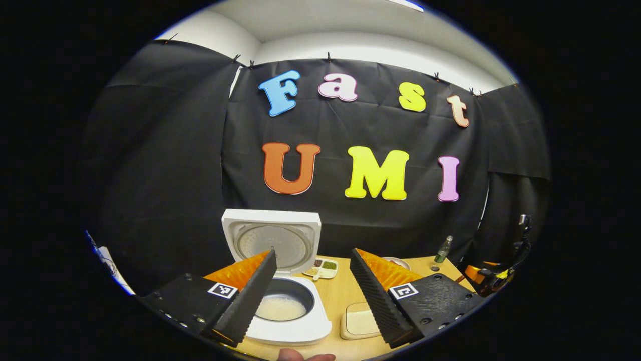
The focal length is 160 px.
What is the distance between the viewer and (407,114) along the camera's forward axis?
766 mm

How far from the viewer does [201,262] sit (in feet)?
2.16

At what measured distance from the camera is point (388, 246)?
2.791ft

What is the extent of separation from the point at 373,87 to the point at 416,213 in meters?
0.90

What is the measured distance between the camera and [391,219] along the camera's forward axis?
839 millimetres

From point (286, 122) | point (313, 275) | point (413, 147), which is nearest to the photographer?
point (313, 275)

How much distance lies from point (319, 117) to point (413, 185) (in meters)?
0.70

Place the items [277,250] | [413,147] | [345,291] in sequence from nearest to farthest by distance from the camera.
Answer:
[277,250] < [345,291] < [413,147]

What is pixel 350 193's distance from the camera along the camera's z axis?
873 mm

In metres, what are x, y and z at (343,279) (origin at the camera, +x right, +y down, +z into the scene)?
(0.109, 0.496, 0.596)

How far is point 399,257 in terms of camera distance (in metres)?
0.85

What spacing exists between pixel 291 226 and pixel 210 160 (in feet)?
2.45

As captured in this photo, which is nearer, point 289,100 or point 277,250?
point 277,250

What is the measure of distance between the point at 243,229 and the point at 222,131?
31.39 inches

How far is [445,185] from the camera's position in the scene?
737 millimetres

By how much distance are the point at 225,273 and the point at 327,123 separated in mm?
903

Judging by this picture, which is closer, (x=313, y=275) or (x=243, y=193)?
(x=313, y=275)

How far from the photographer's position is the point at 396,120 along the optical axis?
79.2cm

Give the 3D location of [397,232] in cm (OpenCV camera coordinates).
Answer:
(46.6, 34.4, 83.6)

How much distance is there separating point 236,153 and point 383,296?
1.00 metres

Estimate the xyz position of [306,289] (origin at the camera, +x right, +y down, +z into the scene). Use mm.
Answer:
(-40, 361, 377)

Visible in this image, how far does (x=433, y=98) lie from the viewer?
68.4 centimetres
